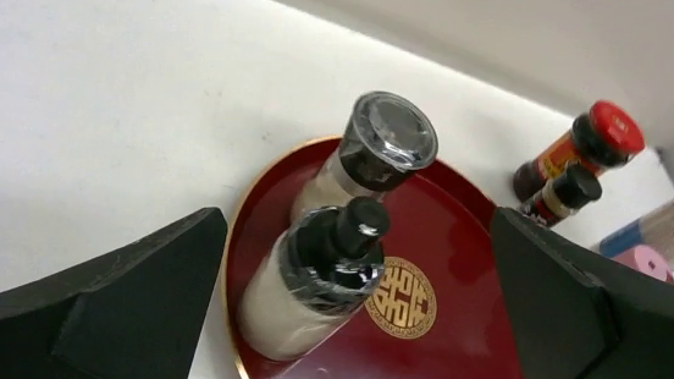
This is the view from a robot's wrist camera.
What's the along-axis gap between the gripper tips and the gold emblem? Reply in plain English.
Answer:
Around 7.8 centimeters to go.
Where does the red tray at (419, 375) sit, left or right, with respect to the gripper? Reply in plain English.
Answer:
Right!
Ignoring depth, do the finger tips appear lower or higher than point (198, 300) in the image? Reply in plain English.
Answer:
In the image, the finger tips appear higher than point (198, 300).
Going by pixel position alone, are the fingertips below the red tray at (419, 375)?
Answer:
No.
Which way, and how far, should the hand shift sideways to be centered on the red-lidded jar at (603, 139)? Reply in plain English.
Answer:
From here, 23.3 centimeters right.
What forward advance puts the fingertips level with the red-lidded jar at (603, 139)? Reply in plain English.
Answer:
23.3 centimeters more.
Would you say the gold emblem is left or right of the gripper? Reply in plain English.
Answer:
The answer is right.
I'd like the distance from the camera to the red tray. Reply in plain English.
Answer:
35.9 centimeters from the camera.
